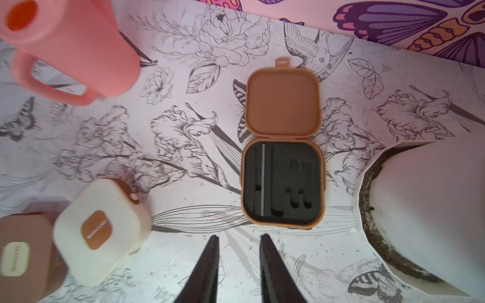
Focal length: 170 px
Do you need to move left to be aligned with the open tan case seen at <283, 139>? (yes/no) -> No
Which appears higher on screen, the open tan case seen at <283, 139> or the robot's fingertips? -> The open tan case seen at <283, 139>
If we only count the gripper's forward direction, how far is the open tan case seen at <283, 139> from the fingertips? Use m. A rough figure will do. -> About 0.16m
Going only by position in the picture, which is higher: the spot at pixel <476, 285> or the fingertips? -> The fingertips
